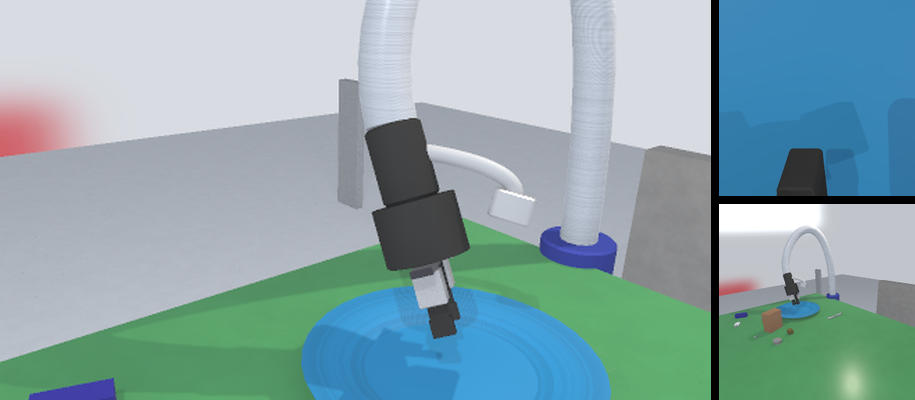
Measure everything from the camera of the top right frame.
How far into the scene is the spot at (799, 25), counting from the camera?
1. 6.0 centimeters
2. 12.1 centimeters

2. 12.1 centimeters

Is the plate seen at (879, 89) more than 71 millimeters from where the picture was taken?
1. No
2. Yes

2. Yes

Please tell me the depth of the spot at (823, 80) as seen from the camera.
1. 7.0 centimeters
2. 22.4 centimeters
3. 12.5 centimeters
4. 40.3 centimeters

3. 12.5 centimeters

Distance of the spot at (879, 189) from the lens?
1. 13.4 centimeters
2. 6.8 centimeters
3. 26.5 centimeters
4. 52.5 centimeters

1. 13.4 centimeters

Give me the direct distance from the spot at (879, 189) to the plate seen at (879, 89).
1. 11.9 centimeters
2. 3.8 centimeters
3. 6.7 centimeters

2. 3.8 centimeters

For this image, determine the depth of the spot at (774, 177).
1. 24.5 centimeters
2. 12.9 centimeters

2. 12.9 centimeters

